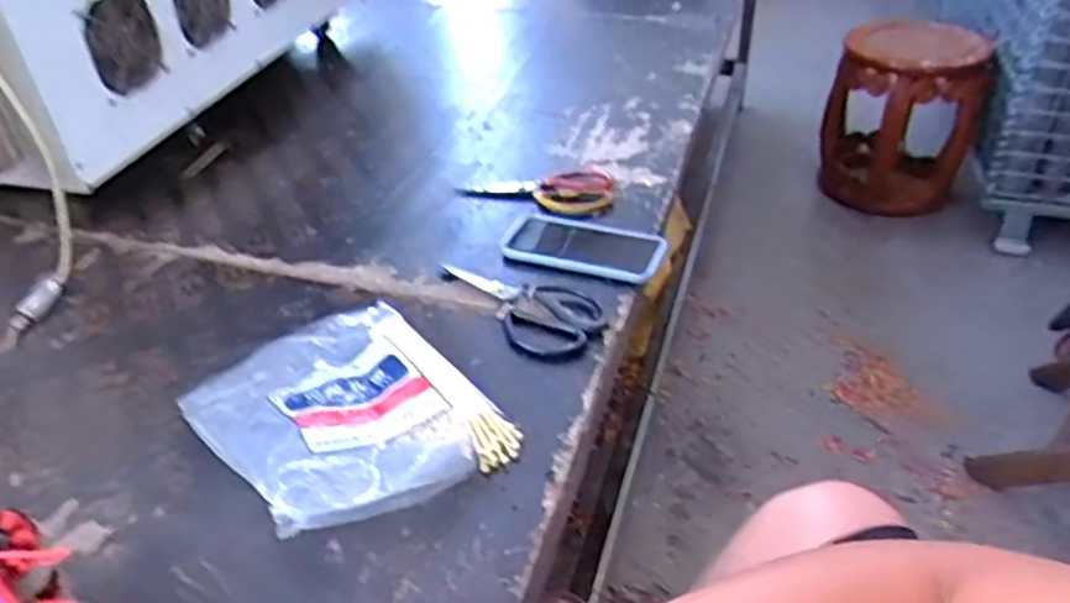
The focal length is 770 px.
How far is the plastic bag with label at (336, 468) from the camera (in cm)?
63.6
